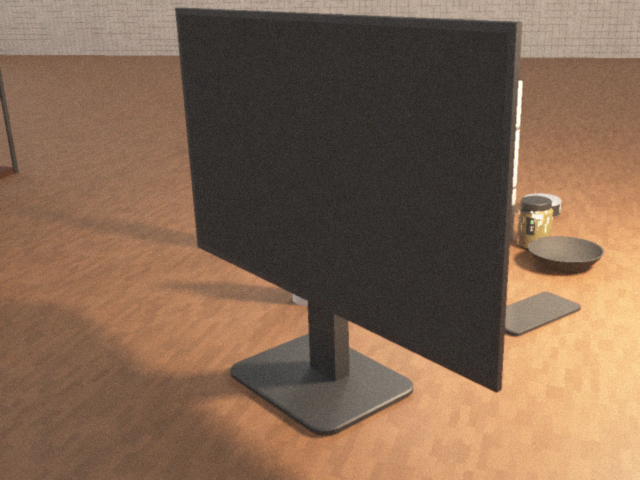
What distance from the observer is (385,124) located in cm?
80.7

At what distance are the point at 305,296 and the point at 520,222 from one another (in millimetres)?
625

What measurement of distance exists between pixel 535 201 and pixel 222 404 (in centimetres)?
76.6

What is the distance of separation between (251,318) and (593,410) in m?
0.54

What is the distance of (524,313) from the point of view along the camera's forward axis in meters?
1.20

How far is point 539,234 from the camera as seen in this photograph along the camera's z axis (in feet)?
4.76

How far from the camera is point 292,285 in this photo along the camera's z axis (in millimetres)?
1023

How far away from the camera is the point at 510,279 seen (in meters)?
1.34

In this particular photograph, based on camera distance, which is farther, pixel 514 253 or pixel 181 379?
pixel 514 253

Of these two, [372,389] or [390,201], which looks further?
[372,389]

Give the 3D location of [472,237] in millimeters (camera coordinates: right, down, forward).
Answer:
(151, -2, 750)

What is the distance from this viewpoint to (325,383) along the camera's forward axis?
1013 millimetres

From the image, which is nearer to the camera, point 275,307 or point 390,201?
point 390,201

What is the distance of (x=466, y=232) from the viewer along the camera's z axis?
2.477ft

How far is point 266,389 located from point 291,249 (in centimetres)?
18.8

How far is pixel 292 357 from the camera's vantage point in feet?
3.55

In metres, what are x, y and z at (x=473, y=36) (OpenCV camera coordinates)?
(0.140, -0.185, 0.690)

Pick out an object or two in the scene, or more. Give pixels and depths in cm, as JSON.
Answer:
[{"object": "monitor", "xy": [357, 190], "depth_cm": 87.0}, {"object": "phone", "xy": [537, 312], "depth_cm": 119.7}]
